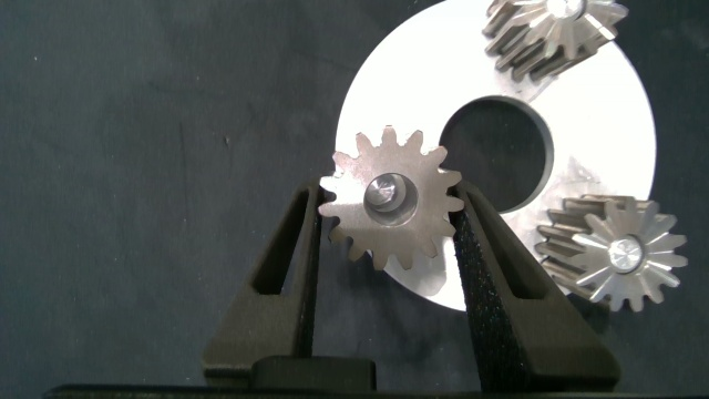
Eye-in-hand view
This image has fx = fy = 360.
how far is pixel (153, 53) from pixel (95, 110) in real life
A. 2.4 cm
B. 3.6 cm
B
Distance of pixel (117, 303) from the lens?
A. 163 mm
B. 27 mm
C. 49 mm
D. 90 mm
A
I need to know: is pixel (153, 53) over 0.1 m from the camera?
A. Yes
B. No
A
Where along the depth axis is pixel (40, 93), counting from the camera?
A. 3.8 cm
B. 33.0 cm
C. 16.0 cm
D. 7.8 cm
C
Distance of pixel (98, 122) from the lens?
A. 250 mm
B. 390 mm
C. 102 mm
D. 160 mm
D
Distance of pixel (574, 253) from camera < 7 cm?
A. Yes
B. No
B
